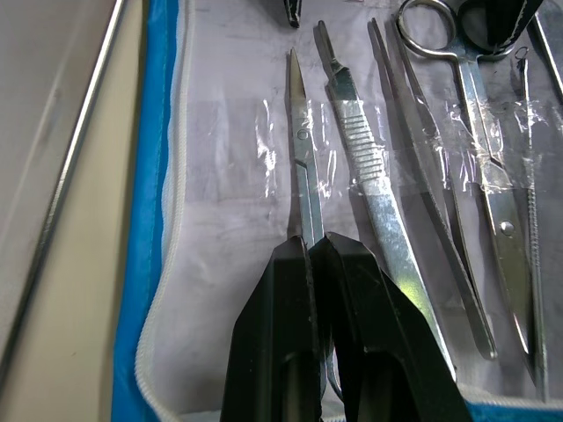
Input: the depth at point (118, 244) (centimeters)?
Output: 11.5 cm
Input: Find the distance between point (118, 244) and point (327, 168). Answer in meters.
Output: 0.074 m
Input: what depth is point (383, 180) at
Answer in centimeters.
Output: 11.2 cm
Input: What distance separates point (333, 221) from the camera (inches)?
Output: 4.2 in
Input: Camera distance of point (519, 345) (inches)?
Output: 3.9 in
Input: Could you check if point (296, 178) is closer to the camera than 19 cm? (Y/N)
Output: Y
